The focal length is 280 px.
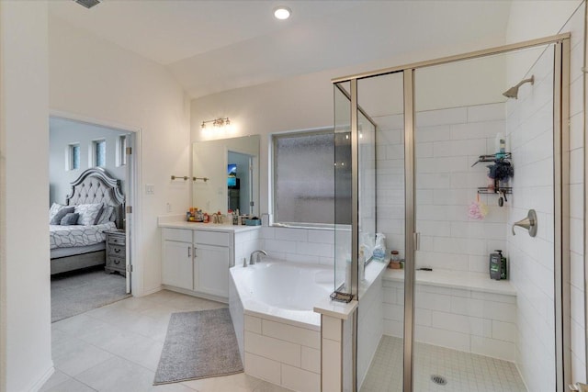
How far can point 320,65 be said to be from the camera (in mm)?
2916

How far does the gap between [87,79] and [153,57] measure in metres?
0.83

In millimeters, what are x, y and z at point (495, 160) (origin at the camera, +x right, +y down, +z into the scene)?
(1557, -277, 2129)

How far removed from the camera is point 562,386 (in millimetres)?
1270

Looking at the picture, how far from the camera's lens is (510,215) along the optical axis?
213 centimetres

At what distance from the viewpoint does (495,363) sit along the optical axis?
77.7 inches

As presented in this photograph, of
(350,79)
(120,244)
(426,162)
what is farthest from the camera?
(120,244)

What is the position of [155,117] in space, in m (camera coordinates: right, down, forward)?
(-1.72, -0.97, 3.42)

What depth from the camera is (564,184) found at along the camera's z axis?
4.17 feet

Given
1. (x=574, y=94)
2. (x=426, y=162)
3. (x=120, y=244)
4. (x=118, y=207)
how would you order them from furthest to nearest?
(x=118, y=207), (x=120, y=244), (x=426, y=162), (x=574, y=94)

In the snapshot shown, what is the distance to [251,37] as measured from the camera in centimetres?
286

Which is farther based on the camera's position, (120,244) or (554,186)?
(120,244)

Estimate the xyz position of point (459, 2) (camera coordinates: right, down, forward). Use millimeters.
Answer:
(1306, -1527, 2172)

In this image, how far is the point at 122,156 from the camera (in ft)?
16.8

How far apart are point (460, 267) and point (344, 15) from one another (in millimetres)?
2418

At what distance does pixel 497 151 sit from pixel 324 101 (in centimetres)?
163

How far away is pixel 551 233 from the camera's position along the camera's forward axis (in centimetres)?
138

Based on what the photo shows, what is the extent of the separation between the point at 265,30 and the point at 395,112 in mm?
1562

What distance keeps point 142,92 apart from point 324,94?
84.6 inches

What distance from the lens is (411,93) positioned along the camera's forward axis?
5.47 ft

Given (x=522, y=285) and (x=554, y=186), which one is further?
(x=522, y=285)

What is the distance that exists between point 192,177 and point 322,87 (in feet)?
7.23

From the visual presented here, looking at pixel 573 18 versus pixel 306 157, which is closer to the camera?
pixel 573 18
